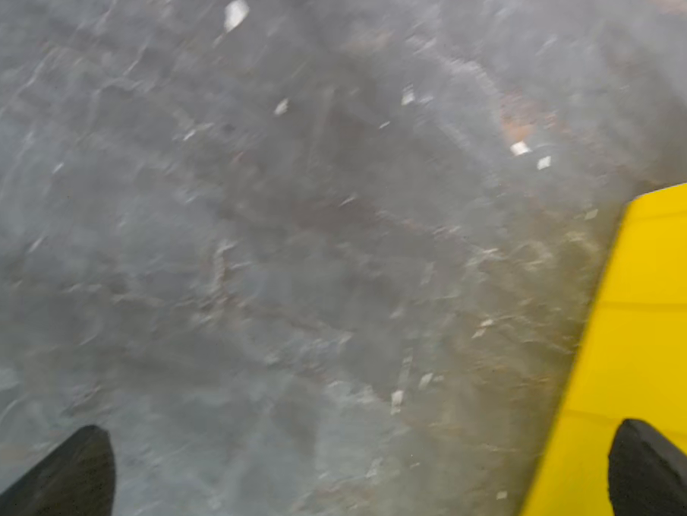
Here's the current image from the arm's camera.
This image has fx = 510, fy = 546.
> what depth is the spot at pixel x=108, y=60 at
Maybe 5.9 inches.
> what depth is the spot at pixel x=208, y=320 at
Maybe 6.2 inches.
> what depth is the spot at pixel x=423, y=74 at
Maybe 7.8 inches.
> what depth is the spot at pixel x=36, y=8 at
Maybe 5.7 inches.
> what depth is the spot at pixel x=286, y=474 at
Maybe 6.4 inches.
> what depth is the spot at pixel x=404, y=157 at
Maybe 7.5 inches.
